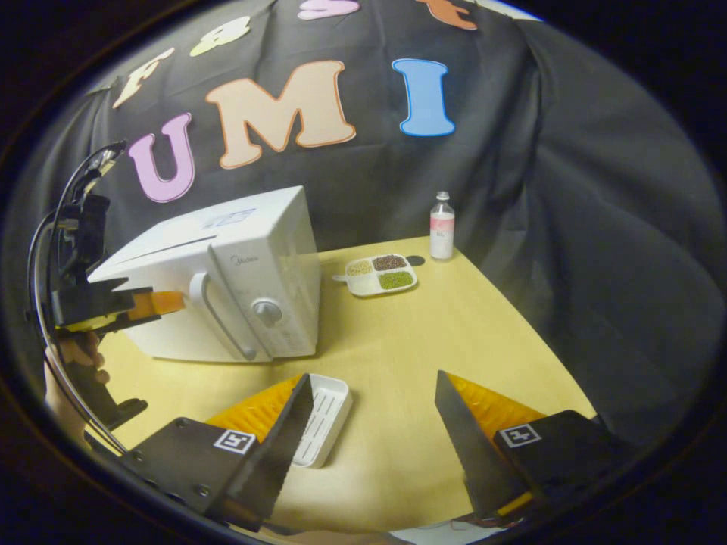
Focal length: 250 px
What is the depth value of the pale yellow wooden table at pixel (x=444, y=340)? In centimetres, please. 37.3cm.
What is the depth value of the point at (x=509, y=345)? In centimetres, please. 33.3cm.
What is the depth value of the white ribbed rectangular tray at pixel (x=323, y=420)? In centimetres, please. 26.9cm.
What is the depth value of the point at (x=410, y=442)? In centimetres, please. 22.7cm.
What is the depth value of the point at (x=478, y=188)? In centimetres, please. 64.3cm.
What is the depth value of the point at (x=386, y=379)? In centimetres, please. 32.4cm.
